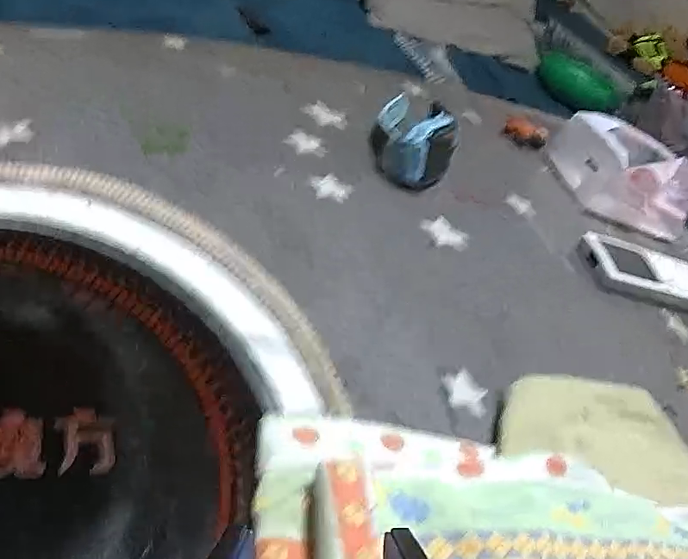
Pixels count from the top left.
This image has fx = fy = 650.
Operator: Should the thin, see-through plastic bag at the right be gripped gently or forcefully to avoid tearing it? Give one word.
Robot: Gently
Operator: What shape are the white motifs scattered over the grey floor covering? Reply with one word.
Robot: Stars
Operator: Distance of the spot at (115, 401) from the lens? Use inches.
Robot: 8.5
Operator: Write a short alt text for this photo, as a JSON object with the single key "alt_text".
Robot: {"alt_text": "A blurry view of a grey carpet with white stars, a large round black object with red markings, a patterned cloth and scattered small items."}
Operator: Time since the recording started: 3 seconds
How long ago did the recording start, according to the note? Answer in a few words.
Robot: 3 seconds ago
